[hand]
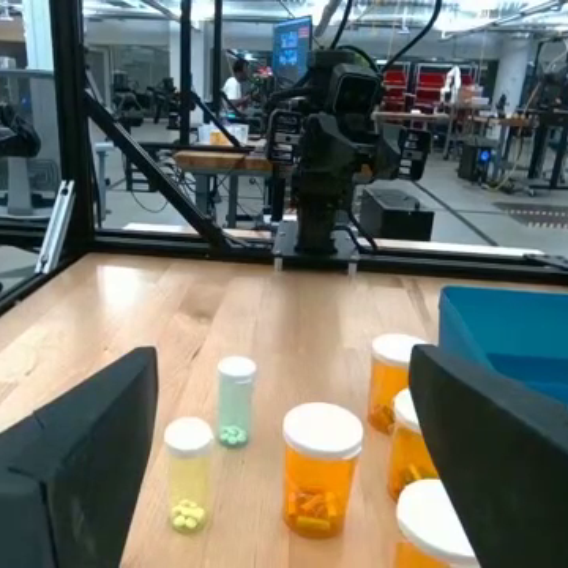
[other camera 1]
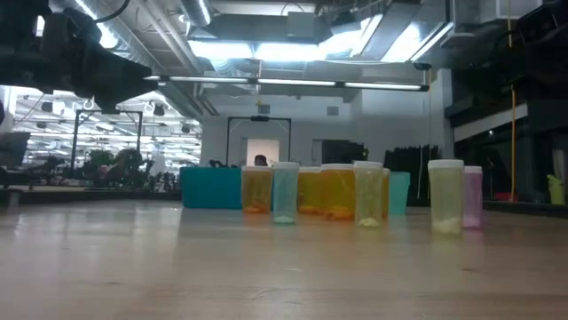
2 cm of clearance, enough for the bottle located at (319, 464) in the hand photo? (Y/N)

N

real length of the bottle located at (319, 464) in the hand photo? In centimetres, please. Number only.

7.6

